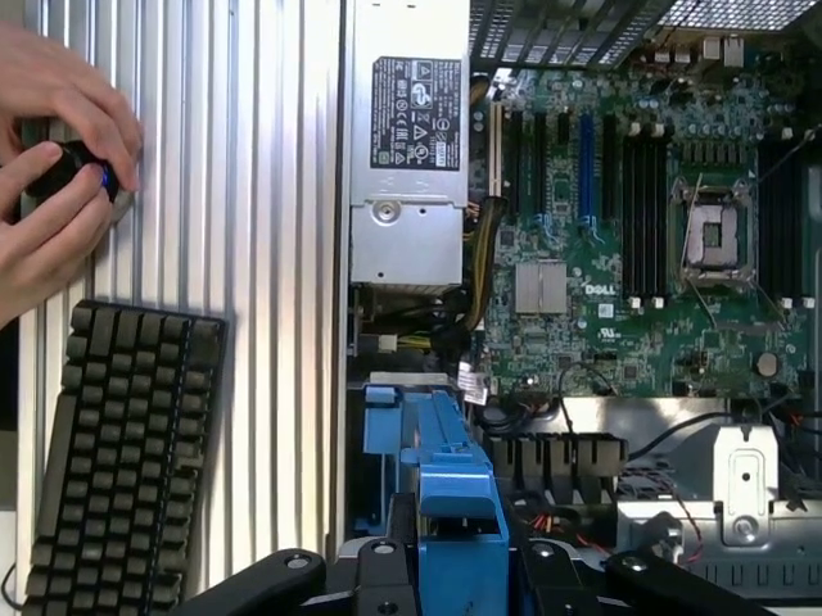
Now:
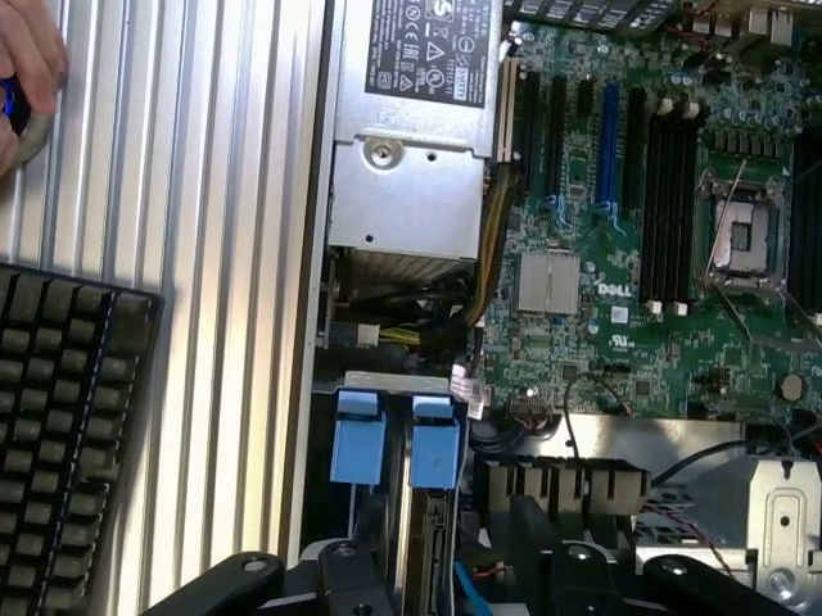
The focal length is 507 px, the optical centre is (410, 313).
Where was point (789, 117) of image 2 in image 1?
[752, 125]
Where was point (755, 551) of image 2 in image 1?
[721, 502]
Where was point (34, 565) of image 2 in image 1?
[148, 533]
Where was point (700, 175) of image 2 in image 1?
[672, 184]
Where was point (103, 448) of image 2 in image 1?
[191, 442]
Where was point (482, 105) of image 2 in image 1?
[458, 169]
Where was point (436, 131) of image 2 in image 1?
[424, 191]
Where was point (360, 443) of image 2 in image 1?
[384, 424]
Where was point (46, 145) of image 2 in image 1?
[131, 207]
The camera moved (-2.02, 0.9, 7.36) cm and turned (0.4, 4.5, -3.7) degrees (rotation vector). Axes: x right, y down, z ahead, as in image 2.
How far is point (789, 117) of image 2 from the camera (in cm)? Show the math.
Same point in image 1: (752, 125)
Lens distortion: small
With the camera's turn undone = (752, 125) rotated by (-0.4, -4.5, 3.7) degrees = (707, 158)
Disparity in x = 707 − 789 = -82 px
Pixels from centre = 707 − 410 = 297 px
Depth = (focal length × move right − pixels from centre × move ahead) ÷ disparity = (507 × (-2.02) − 297 × 7.36) ÷ (-82) = (-1024.14 − 2185.92) ÷ (-82) = -3210.06 ÷ (-82) = 39.1 cm
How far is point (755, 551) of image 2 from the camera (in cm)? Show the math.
Same point in image 1: (721, 502)
Lens distortion: small
With the camera's turn undone = (721, 502) rotated by (-0.4, -4.5, 3.7) degrees = (657, 516)
Disparity in x = 657 − 755 = -98 px
Pixels from centre = 657 − 410 = 247 px
Depth = (focal length × move right − pixels from centre × move ahead) ÷ disparity = (507 × (-2.02) − 247 × 7.36) ÷ (-98) = (-1024.14 − 1817.92) ÷ (-98) = -2842.06 ÷ (-98) = 29.0 cm
